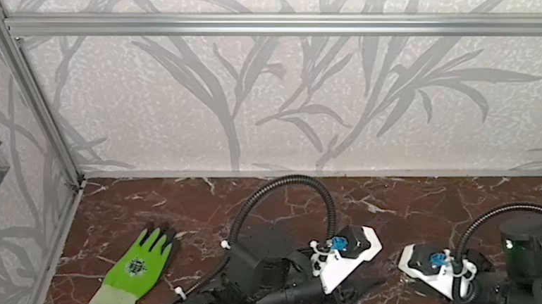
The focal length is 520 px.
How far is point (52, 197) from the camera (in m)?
1.198
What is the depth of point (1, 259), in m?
0.993
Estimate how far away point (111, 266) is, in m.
1.062
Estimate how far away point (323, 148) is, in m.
1.230
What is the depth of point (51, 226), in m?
1.196
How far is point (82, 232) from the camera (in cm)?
113.8
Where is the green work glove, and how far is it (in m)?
(137, 272), 1.048 m
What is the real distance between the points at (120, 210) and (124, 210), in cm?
0.8
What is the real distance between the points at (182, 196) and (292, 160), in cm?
27.4
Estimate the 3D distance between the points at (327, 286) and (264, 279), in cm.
9.7
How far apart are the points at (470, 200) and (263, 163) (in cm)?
49.6
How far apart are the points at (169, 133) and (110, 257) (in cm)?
31.0
